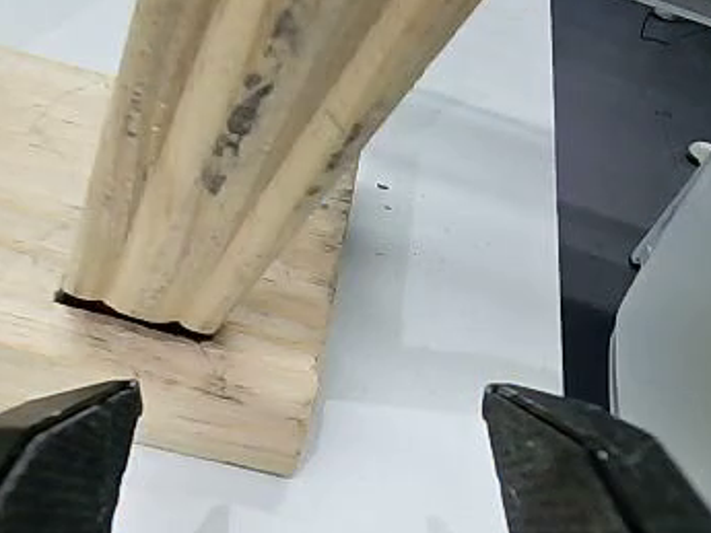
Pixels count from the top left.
range to pixel x=497, y=180 (metres): 0.306
viewer distance to pixel x=522, y=264 (metres): 0.261
viewer distance to pixel x=266, y=478 (metres): 0.158
pixel x=221, y=194 depth from viewpoint (metres): 0.125
pixel x=5, y=387 distance from lens (metres): 0.147
closest between pixel x=46, y=503 and pixel x=149, y=527: pixel x=46, y=503
